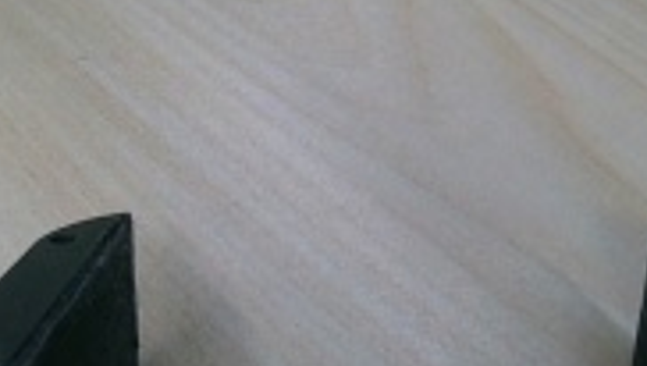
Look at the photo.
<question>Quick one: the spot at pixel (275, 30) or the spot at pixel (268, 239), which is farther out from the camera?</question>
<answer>the spot at pixel (275, 30)</answer>
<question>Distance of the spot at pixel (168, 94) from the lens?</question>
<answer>~13.1 cm</answer>
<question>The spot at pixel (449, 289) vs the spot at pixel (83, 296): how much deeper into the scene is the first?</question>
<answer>~3.9 cm</answer>
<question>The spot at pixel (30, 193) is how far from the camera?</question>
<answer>~12.0 cm</answer>
